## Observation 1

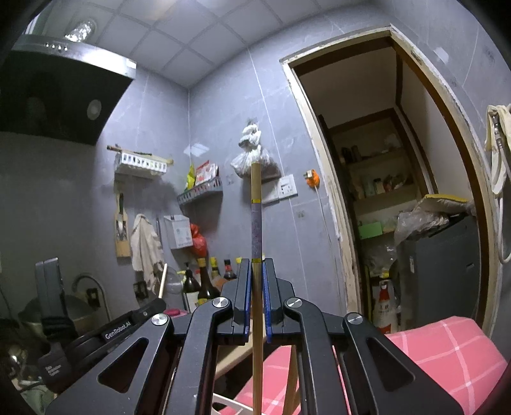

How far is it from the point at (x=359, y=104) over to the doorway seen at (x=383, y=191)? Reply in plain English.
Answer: The distance from the point at (x=359, y=104) to the doorway seen at (x=383, y=191) is 0.94 m.
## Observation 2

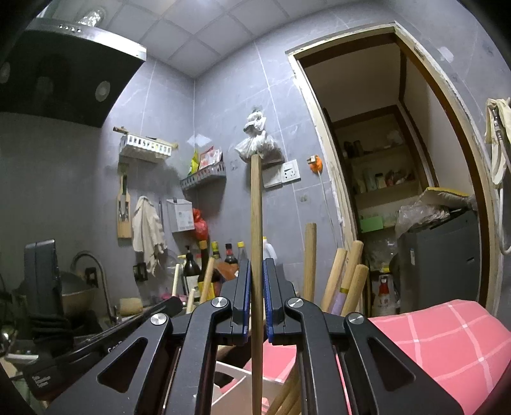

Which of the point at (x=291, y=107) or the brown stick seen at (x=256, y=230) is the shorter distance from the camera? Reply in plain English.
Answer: Of the point at (x=291, y=107) and the brown stick seen at (x=256, y=230), the lower depth value goes to the brown stick seen at (x=256, y=230).
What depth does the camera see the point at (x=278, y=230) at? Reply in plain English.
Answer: The point at (x=278, y=230) lies at roughly 0.83 m from the camera.
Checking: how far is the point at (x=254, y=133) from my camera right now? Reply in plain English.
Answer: The point at (x=254, y=133) sits 0.83 m from the camera.
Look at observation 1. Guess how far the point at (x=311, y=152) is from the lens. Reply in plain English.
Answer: As far as I can tell, the point at (x=311, y=152) is 0.76 m from the camera.
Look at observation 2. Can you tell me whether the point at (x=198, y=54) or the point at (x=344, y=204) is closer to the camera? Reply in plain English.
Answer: Between the point at (x=198, y=54) and the point at (x=344, y=204), the one that comes first in depth is the point at (x=344, y=204).
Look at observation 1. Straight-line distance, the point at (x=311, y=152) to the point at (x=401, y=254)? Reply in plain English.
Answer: distance from the point at (x=311, y=152) to the point at (x=401, y=254) is roughly 0.97 m
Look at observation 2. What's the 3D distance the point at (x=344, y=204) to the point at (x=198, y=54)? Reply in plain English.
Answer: The 3D distance between the point at (x=344, y=204) and the point at (x=198, y=54) comes to 1.41 m.
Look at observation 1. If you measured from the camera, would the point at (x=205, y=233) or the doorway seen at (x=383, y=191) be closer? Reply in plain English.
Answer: Between the point at (x=205, y=233) and the doorway seen at (x=383, y=191), the one that comes first in depth is the point at (x=205, y=233).
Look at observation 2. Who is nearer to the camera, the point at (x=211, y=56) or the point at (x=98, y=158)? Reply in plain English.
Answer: Comparing the point at (x=211, y=56) with the point at (x=98, y=158), the nearer to the camera is the point at (x=98, y=158).
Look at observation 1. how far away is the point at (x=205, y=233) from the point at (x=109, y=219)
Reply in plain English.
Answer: The actual distance between the point at (x=109, y=219) and the point at (x=205, y=233) is close to 0.52 m.
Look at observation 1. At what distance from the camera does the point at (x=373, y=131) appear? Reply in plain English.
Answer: The camera's distance to the point at (x=373, y=131) comes out to 1.68 m.
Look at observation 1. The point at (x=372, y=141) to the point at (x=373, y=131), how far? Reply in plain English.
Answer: As the crow flies, the point at (x=372, y=141) to the point at (x=373, y=131) is 0.11 m.
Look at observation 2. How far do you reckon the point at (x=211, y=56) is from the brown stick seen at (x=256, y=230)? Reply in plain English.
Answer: The real-world distance between the point at (x=211, y=56) and the brown stick seen at (x=256, y=230) is approximately 1.56 m.
